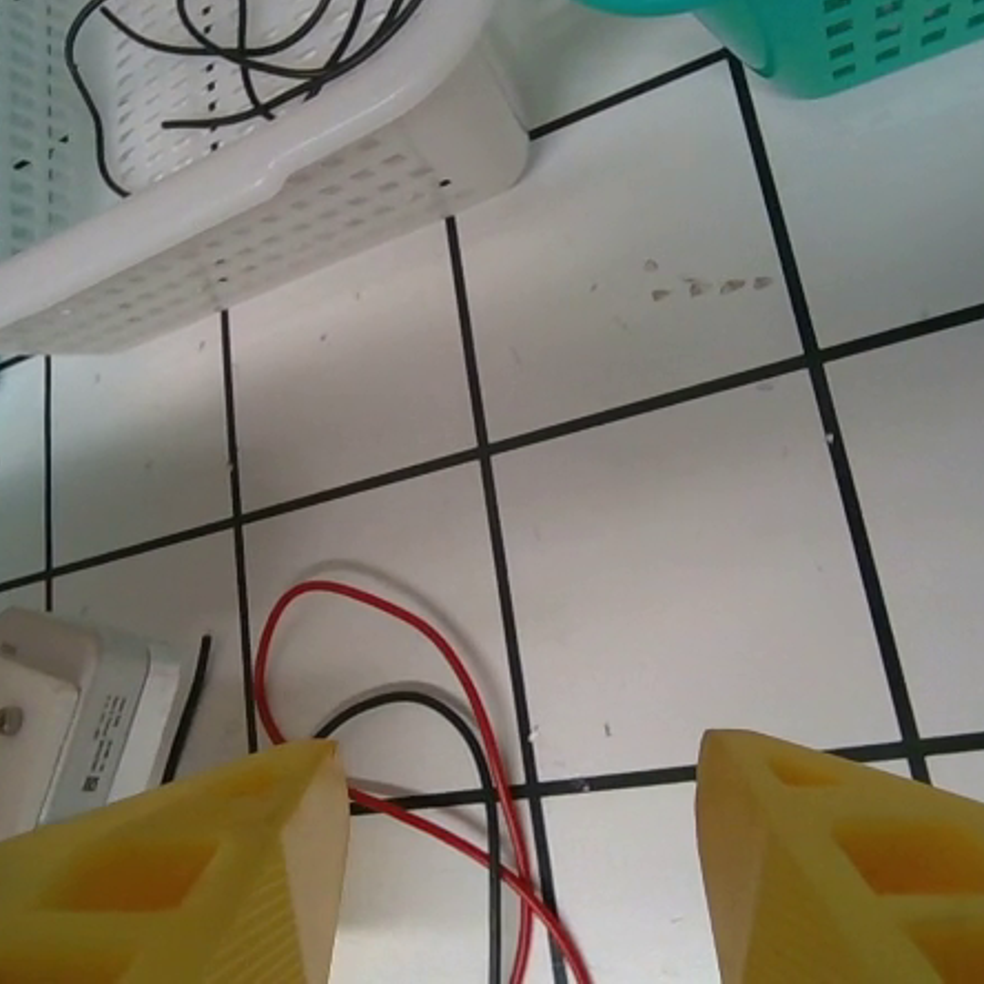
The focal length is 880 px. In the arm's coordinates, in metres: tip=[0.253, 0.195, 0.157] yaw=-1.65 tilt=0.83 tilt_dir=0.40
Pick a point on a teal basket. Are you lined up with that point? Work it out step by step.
Teal basket: at (854, 9)
Spot straight below the gripper: (780, 725)
Offset right in the picture ≈ 0.041 m
Offset up in the picture ≈ 0.153 m
Picture right, in the arm's axes = (cos(yaw), sin(yaw)) = (cos(-1.65), sin(-1.65)) = (-0.079, -0.997)
Picture up, in the arm's axes = (-sin(yaw), cos(yaw)) = (0.997, -0.079)
Move = offset right × picture right + offset up × picture up = 0.041 × (-0.079, -0.997) + 0.153 × (0.997, -0.079) = (0.149, -0.053) m
Target = tip + move = (0.253, 0.195) + (0.149, -0.053) = (0.402, 0.142) m
Length of the move = √(0.149² + (-0.053)²) = 0.158 m
Lined up (within 0.02 m)? 0.158 ≥ 0.02, so no
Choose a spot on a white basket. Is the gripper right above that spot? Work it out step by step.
White basket: at (344, 187)
Spot straight below the gripper: (780, 725)
Offset right in the picture ≈ -0.088 m
Offset up in the picture ≈ 0.141 m
Picture right, in the arm's axes = (cos(yaw), sin(yaw)) = (cos(-1.65), sin(-1.65)) = (-0.079, -0.997)
Picture up, in the arm's axes = (-sin(yaw), cos(yaw)) = (0.997, -0.079)
Move = offset right × picture right + offset up × picture up = -0.088 × (-0.079, -0.997) + 0.141 × (0.997, -0.079) = (0.148, 0.077) m
Target = tip + move = (0.253, 0.195) + (0.148, 0.077) = (0.401, 0.272) m
Length of the move = √(0.148² + 0.077²) = 0.167 m
Lined up (within 0.02 m)? 0.167 ≥ 0.02, so no
